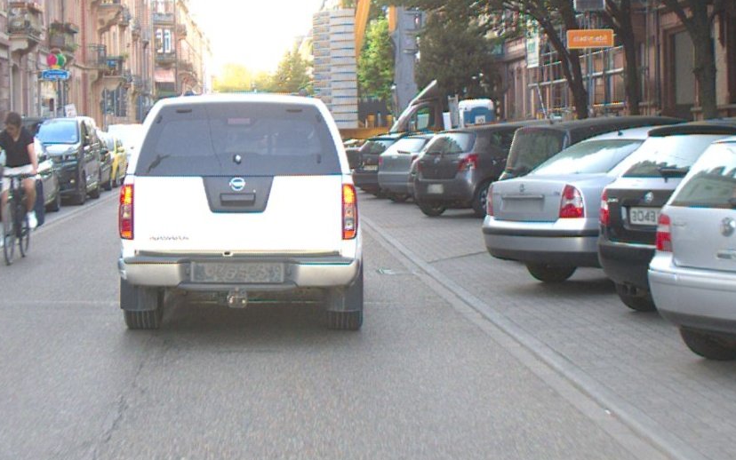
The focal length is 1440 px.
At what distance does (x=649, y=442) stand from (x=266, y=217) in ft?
11.9

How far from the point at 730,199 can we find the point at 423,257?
9.32 meters

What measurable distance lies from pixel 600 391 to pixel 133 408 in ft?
8.82

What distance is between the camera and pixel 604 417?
7783mm

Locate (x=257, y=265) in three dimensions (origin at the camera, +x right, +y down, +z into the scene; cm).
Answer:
(-78, 23, 1003)

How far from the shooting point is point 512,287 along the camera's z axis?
14.2m

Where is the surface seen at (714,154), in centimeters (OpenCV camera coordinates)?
(216, -46, 917)

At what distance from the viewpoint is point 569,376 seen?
9.17 meters

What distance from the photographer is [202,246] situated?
1004cm

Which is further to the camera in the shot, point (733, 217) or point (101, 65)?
point (101, 65)

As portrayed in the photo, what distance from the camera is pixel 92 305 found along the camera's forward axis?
12570mm

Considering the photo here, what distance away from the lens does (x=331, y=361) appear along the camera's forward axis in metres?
9.52

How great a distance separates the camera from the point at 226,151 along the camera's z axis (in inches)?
434

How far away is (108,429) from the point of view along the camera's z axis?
7306 millimetres

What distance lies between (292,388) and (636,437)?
2109 mm

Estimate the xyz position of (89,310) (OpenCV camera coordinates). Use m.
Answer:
(-2.40, 0.67, 12.32)

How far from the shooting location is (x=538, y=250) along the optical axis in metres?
13.5

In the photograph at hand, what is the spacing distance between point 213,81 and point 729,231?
12.1ft

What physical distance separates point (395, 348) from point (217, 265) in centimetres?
138
